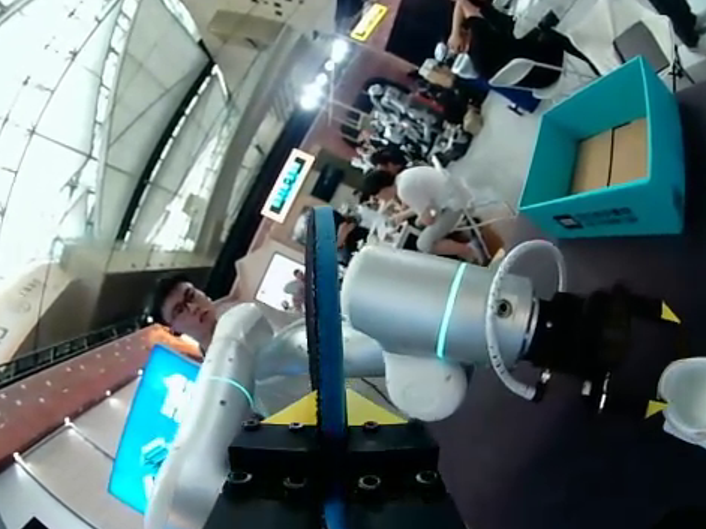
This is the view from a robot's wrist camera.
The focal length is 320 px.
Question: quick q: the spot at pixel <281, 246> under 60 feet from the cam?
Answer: Yes

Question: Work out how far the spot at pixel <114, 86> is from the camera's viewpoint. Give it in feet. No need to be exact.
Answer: Relative to the camera, the spot at pixel <114, 86> sits at a depth of 10 feet.

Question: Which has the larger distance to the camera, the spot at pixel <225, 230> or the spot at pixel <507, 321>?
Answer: Out of the spot at pixel <225, 230> and the spot at pixel <507, 321>, the one further from the camera is the spot at pixel <225, 230>.

